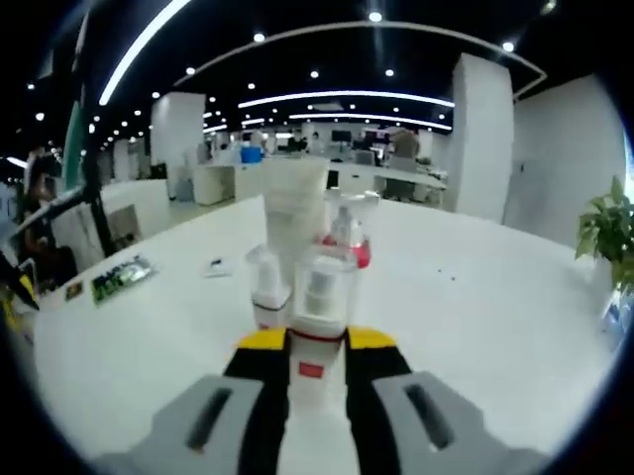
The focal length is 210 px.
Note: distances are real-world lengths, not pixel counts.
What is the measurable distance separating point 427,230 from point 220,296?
551 millimetres

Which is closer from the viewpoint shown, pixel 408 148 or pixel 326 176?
pixel 326 176

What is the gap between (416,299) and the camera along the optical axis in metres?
0.275

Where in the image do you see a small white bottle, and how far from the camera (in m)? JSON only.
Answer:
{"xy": [268, 292], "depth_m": 0.145}

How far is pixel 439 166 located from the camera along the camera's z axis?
4477mm

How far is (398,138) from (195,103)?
4.207m

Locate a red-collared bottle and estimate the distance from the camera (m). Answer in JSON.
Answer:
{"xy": [349, 233], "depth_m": 0.139}

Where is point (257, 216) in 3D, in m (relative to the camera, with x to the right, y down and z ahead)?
(-0.180, -0.058, 0.604)

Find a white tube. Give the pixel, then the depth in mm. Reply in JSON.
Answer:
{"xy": [293, 213], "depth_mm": 153}

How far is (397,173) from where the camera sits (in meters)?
2.485

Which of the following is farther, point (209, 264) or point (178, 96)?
point (178, 96)

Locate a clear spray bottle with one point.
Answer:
[319,297]

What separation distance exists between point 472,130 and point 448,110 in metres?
3.212

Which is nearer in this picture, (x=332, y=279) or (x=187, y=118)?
(x=332, y=279)

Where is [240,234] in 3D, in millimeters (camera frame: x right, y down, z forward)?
(-185, -4, 477)

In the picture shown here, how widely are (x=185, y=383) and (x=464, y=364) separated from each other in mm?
298

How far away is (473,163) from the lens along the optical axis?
5.719 feet

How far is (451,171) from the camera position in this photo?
2.229 meters

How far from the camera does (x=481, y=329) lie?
0.200 metres

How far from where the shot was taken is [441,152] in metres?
4.338

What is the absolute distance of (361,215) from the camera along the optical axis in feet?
0.450
